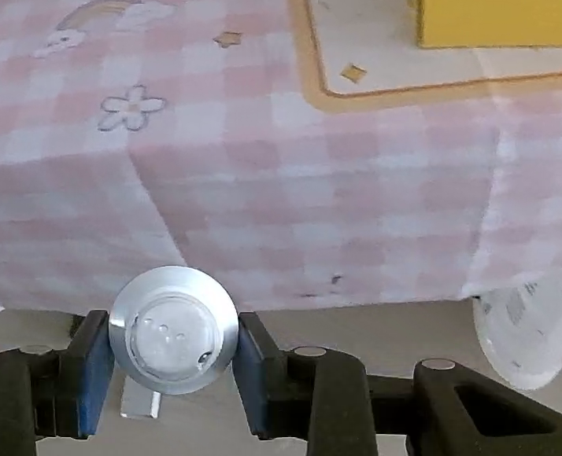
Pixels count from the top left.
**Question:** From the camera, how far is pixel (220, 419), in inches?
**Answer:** 38.5

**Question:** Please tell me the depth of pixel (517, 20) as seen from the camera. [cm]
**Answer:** 30.3

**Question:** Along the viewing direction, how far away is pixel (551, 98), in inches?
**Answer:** 11.7

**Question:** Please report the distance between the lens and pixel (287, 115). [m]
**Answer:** 0.309

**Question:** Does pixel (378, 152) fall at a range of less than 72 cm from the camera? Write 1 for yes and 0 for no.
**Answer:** 1

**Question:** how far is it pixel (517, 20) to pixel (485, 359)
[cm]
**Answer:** 80.5

